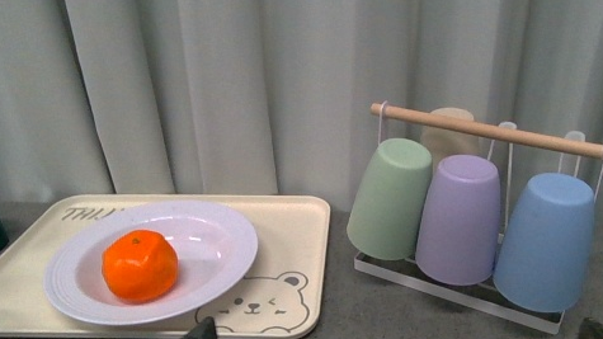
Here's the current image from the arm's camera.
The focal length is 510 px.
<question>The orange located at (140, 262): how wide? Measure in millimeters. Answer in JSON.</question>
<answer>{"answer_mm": 71}</answer>
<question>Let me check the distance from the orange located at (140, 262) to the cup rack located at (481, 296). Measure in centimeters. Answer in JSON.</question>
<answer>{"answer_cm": 34.8}</answer>
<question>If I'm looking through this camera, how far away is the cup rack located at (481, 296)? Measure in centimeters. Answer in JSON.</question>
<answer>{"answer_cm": 52.1}</answer>
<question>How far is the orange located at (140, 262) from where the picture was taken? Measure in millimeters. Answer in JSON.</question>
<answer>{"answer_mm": 504}</answer>
